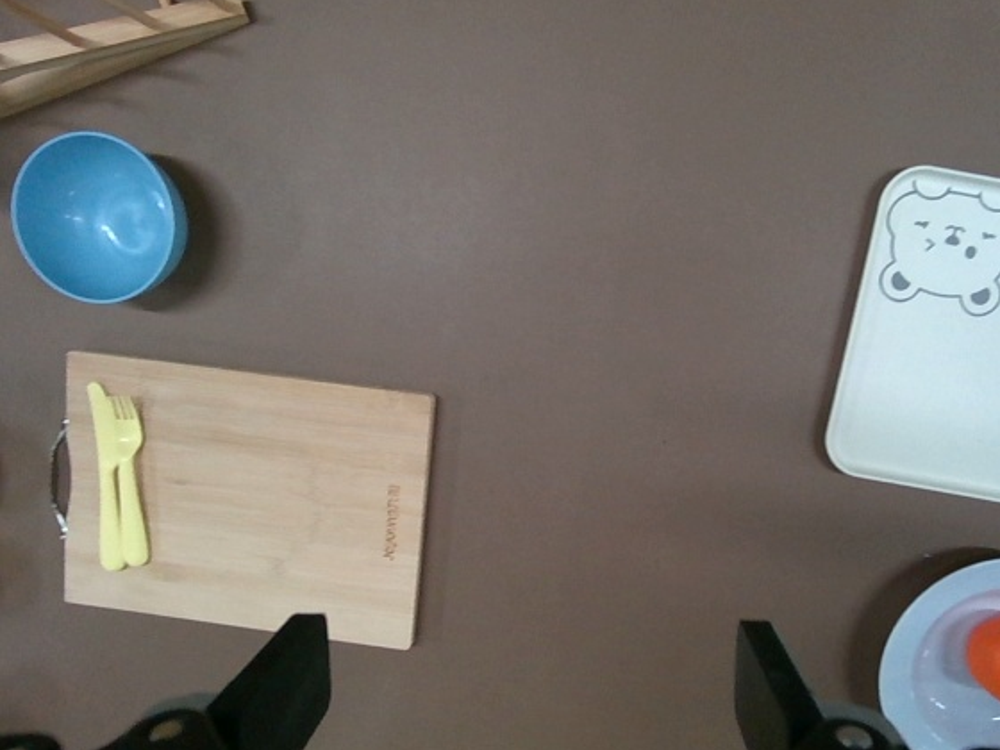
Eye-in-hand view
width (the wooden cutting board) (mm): 325
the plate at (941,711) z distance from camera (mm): 626
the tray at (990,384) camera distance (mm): 593
